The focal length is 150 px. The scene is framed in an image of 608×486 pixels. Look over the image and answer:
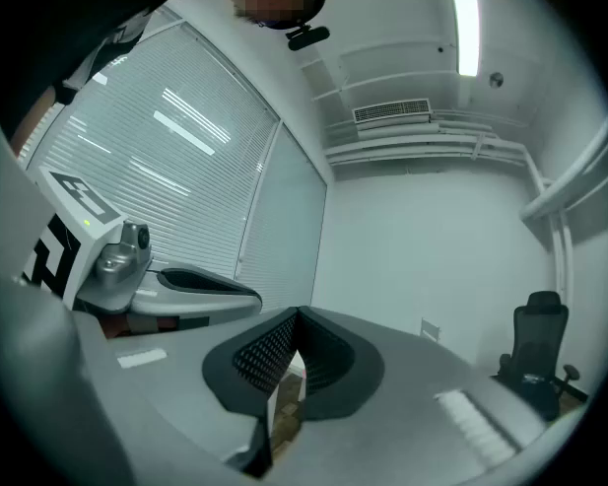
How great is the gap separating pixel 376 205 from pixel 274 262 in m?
1.82

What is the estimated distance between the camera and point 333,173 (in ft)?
7.79

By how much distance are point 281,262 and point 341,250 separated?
116.8 centimetres

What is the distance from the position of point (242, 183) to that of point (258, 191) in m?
0.14

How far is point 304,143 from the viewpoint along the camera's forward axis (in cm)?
159.0

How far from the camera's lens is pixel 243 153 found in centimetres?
91.7

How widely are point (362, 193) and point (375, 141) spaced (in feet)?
2.77

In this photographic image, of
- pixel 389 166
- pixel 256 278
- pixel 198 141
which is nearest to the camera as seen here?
pixel 198 141

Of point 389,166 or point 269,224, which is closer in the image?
point 269,224

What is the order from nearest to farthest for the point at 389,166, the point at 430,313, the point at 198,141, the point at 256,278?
the point at 198,141
the point at 256,278
the point at 430,313
the point at 389,166

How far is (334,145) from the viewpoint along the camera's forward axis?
2234mm

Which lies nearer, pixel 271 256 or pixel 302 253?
pixel 271 256

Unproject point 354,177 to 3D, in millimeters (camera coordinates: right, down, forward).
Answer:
(919, -1181, 2506)

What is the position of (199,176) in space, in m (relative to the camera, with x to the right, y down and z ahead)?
(-0.579, -0.364, 0.681)

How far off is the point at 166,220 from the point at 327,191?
2.00 m

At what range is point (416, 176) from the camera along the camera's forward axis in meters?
1.95

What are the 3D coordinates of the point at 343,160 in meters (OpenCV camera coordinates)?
(0.615, -1.279, 2.085)

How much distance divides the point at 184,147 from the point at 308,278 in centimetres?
157.7

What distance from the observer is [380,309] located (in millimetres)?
1653

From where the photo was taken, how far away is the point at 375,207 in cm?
213.5

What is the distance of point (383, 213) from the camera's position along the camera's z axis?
2044mm

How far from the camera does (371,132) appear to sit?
1.66 metres

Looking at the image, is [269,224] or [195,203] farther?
[269,224]
